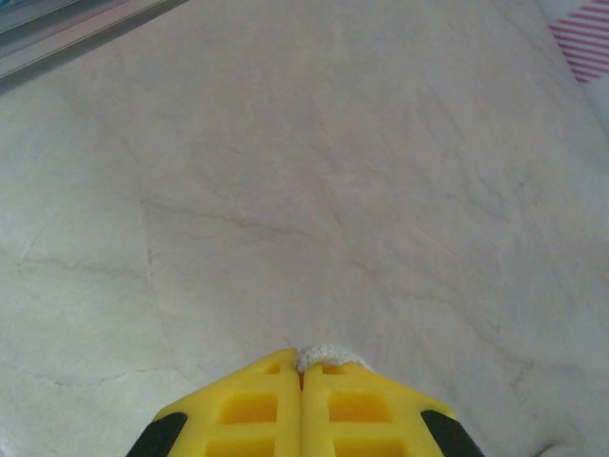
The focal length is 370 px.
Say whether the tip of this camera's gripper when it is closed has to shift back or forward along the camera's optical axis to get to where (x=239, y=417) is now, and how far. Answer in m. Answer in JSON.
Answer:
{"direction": "back", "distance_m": 0.020}

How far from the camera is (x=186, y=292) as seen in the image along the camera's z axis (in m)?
0.245

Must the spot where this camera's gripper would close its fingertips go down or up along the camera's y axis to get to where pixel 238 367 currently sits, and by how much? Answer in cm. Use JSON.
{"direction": "down", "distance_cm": 5.9}

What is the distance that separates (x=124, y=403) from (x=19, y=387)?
2.17 inches

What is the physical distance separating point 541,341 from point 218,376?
0.346 meters

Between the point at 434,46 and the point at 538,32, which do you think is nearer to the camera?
the point at 434,46

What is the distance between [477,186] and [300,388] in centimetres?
35.9

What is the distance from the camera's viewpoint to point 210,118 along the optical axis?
26.2 cm

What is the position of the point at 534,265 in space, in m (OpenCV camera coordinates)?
(0.255, 0.038, 0.401)

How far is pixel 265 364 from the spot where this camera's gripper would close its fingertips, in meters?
0.015

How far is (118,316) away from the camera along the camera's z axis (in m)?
0.226

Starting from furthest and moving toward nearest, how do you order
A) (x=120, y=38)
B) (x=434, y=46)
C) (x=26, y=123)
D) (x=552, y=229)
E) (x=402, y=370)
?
(x=552, y=229) → (x=434, y=46) → (x=402, y=370) → (x=120, y=38) → (x=26, y=123)

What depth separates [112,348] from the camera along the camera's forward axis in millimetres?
223

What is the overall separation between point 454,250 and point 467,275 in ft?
0.094

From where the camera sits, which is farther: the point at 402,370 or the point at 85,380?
the point at 402,370

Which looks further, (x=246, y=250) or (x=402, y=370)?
(x=402, y=370)

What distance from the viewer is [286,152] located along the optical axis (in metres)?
0.286

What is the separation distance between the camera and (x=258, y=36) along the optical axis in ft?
0.932

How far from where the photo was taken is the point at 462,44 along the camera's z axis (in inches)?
15.11

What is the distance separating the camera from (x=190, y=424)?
6.0cm

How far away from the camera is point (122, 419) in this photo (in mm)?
222

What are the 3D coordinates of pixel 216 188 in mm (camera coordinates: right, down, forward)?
(-57, -28, 260)

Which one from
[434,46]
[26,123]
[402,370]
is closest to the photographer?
[26,123]

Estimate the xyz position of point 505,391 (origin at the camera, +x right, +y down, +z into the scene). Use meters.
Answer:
(0.204, 0.160, 0.364)

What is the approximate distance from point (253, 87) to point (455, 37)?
23.8 cm

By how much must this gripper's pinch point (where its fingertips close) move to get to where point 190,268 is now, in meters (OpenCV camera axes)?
(-0.073, -0.009, 0.155)
